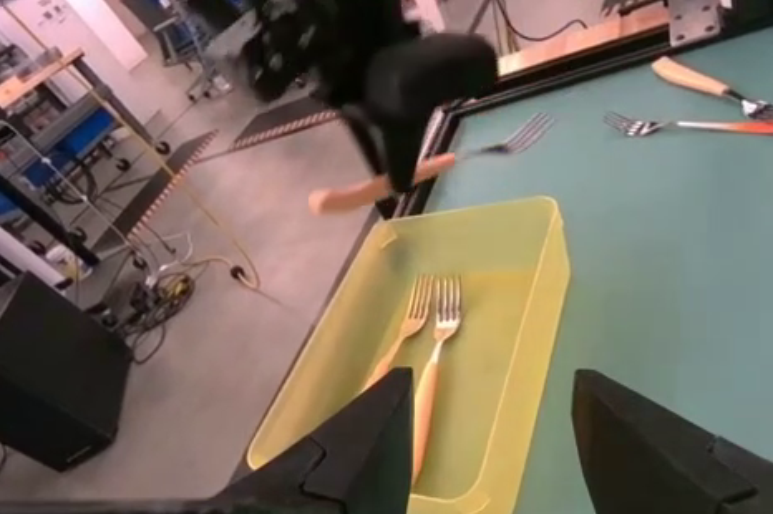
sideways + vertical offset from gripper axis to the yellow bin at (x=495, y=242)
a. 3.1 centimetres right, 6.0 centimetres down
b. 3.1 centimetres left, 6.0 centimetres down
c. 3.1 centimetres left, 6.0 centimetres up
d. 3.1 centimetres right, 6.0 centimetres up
a.
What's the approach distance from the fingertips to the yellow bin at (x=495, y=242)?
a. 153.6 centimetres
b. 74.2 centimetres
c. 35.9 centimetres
c.
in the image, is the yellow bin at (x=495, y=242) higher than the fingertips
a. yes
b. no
a.
